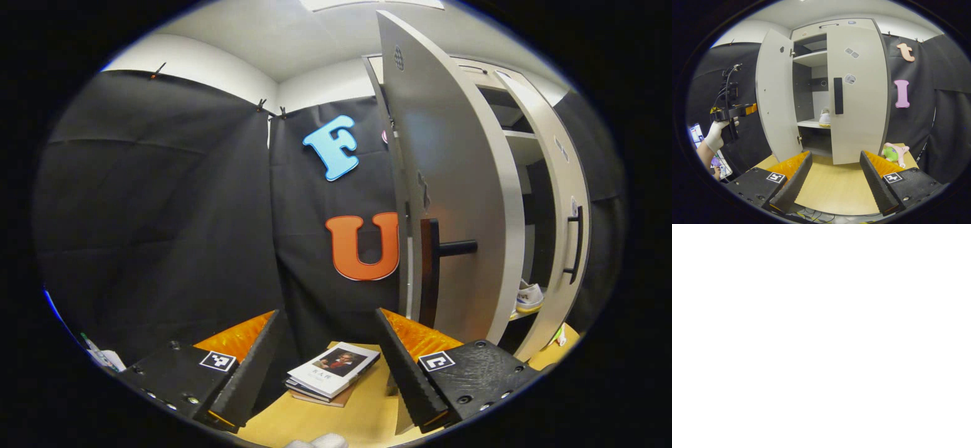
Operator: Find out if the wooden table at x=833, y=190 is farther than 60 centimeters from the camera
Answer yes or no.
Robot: No.
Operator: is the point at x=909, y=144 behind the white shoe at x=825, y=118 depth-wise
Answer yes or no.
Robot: Yes.
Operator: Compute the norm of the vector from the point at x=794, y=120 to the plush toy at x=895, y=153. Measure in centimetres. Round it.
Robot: 74 centimeters.
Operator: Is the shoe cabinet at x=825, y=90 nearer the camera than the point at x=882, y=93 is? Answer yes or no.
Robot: No.
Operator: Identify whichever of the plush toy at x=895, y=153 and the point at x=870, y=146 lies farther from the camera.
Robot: The plush toy at x=895, y=153.
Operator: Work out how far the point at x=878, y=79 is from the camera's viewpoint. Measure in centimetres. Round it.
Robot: 35 centimeters.
